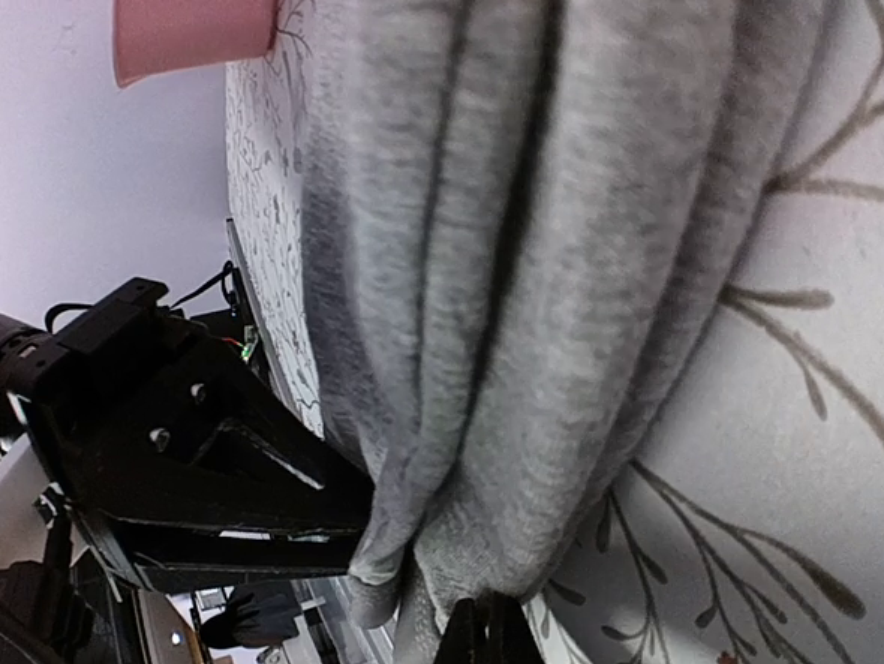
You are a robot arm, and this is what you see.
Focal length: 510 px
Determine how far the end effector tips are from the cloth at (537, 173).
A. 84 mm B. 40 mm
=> A
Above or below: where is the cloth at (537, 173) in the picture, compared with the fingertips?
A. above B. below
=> A
